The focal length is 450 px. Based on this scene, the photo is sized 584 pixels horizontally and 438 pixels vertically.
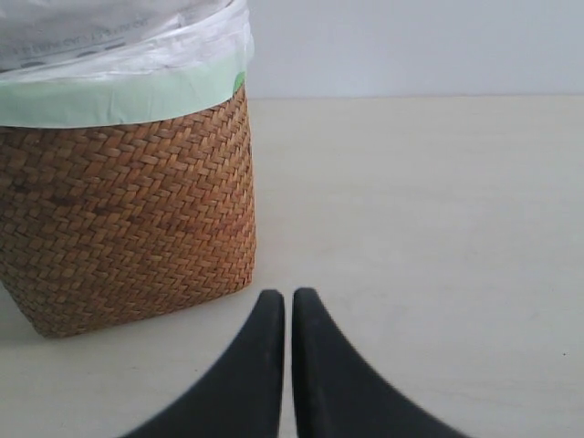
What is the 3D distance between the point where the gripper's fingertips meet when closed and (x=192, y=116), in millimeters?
169

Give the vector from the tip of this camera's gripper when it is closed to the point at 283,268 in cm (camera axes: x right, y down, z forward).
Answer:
(-0.6, 2.5, 25.7)

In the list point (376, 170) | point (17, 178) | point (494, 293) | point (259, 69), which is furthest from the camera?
point (259, 69)

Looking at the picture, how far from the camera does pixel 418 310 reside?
0.33 m

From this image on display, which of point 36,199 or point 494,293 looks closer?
point 36,199

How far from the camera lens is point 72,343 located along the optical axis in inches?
12.81

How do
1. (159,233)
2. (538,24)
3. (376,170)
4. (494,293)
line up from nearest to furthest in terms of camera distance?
1. (159,233)
2. (494,293)
3. (376,170)
4. (538,24)

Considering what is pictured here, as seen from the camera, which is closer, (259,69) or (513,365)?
(513,365)

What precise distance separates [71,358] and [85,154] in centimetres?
15.8

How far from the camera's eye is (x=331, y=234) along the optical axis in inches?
16.11

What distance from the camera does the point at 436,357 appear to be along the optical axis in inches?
11.88

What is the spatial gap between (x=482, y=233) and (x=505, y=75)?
0.32 m

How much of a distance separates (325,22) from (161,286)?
1.473ft

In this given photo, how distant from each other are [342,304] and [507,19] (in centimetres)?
45.3

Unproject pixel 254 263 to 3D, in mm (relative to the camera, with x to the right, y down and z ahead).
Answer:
(-31, 52, 378)

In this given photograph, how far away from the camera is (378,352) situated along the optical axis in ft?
1.00

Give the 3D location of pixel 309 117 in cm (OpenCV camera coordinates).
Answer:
(2.6, -11.6, 62.4)

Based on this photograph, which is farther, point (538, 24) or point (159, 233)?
point (538, 24)

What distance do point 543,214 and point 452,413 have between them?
22.7 cm

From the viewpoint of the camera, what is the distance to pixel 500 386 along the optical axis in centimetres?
28.2

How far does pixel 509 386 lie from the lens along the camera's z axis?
28.2 cm

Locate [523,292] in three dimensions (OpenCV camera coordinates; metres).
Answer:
(0.175, 0.069, 0.343)

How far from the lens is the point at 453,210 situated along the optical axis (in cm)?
42.7

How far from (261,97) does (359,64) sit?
6.21 inches

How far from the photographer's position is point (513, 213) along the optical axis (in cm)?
41.8

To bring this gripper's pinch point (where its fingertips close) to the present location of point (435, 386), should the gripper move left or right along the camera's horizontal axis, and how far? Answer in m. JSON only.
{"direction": "right", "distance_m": 0.091}

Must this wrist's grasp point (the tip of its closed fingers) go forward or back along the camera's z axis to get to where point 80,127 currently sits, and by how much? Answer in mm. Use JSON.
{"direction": "forward", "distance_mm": 108}
